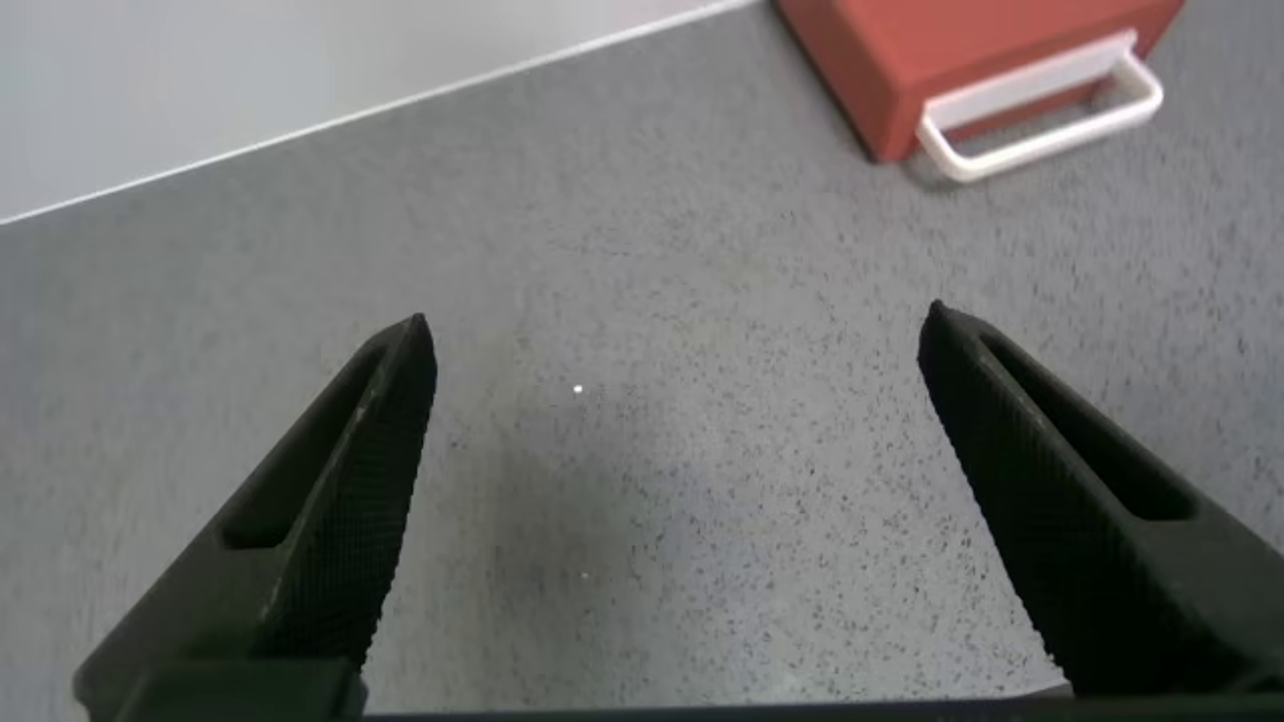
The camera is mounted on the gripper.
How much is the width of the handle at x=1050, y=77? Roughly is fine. 6 centimetres.
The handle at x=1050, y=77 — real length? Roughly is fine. 15 centimetres.
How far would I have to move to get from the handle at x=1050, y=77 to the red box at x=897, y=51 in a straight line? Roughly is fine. 11 centimetres.
